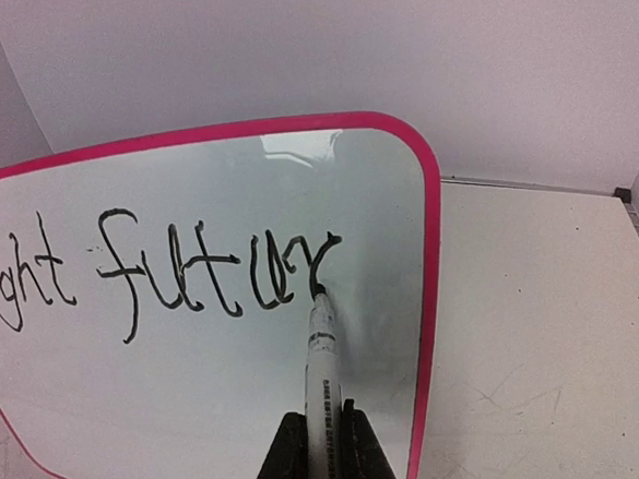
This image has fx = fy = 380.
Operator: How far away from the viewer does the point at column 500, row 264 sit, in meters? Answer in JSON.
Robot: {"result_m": 0.39}
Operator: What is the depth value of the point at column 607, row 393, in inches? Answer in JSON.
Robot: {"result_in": 10}
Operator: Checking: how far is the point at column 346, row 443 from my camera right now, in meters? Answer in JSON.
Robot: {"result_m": 0.07}
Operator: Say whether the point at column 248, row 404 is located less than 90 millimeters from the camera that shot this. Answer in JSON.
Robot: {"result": false}
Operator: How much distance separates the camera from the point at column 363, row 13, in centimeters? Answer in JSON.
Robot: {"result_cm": 40}
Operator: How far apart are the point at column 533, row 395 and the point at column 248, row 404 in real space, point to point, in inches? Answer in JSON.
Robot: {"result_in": 10}
